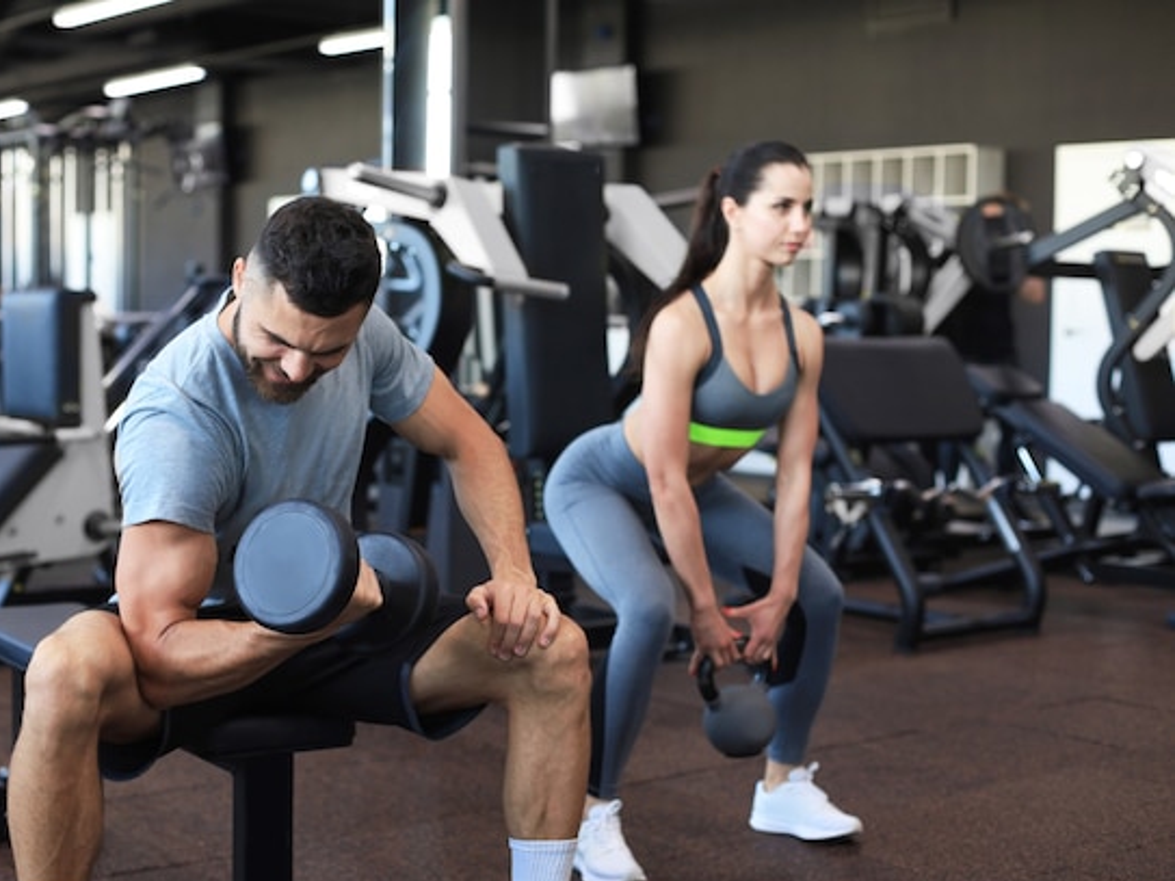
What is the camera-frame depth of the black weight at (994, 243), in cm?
591.4
